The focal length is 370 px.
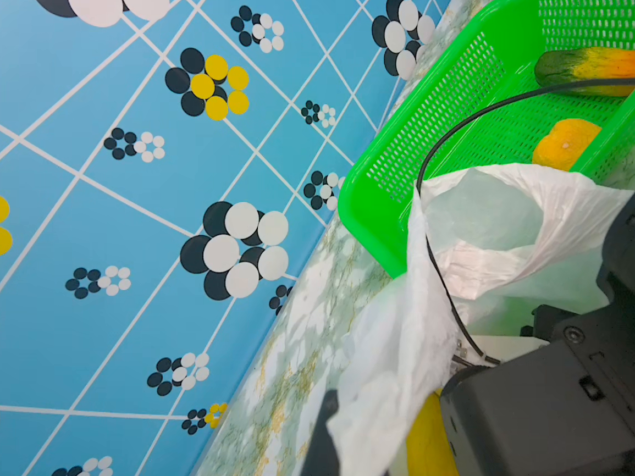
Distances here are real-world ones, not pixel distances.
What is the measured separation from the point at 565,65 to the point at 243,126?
0.437m

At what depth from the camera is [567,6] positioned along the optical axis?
1.311 ft

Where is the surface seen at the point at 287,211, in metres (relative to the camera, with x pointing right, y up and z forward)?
(-0.049, 0.047, 0.636)

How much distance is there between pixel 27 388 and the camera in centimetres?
49.5

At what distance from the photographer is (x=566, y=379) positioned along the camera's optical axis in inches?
5.40

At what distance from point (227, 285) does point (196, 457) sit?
0.853 ft

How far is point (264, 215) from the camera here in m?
0.616

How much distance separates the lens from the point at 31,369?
492 mm

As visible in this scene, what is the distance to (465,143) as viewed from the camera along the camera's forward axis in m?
0.505

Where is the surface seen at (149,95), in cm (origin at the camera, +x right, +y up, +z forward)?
(-22.1, 18.0, 49.0)

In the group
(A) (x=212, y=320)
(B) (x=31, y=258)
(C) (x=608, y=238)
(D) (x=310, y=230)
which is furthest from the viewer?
(D) (x=310, y=230)

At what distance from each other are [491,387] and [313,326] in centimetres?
42.6

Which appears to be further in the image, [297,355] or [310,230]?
[310,230]

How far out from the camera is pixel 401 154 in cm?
50.1

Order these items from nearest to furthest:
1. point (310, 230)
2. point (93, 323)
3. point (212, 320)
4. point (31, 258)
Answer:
1. point (31, 258)
2. point (93, 323)
3. point (212, 320)
4. point (310, 230)

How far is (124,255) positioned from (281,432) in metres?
0.302

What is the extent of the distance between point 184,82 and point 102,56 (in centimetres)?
9.8

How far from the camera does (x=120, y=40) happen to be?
459mm

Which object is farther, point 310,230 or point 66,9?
point 310,230

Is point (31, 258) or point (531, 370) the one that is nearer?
point (531, 370)

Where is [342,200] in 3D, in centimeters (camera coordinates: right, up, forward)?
(3.5, 4.8, 48.3)

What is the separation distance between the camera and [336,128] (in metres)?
0.654

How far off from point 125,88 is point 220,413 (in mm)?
484
